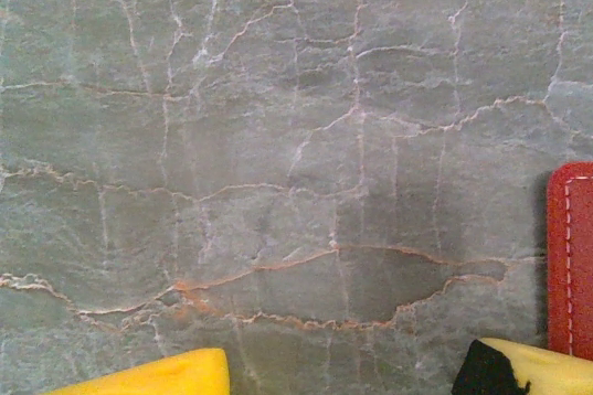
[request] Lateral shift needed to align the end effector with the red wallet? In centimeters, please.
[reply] right: 4.6
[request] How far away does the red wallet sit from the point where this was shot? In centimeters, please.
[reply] 8.8
